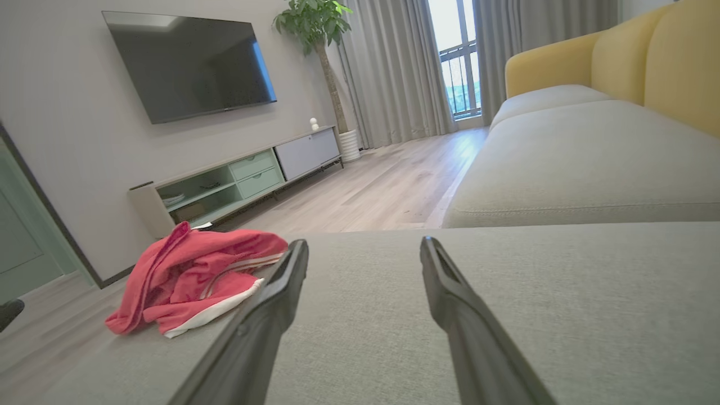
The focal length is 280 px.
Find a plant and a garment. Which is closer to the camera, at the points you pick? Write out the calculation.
Plant: at (311, 20), depth ≈ 284.9 cm
Garment: at (191, 280), depth ≈ 40.0 cm
Comparison: 40.0 < 284.9
Answer: garment
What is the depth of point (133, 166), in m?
1.850
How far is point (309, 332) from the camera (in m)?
0.292
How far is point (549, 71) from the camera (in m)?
2.120
